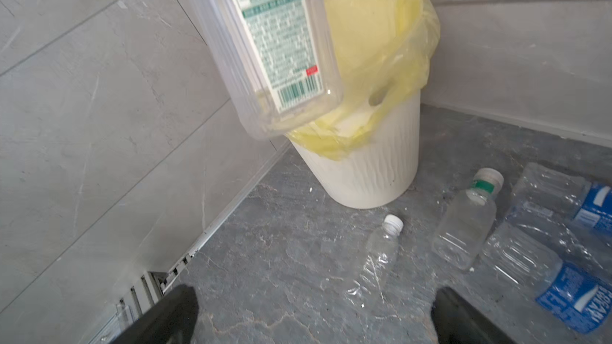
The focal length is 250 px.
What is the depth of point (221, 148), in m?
0.641
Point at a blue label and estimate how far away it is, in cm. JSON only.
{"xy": [579, 298], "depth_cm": 27.5}
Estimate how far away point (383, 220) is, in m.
0.472
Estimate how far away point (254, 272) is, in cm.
50.4
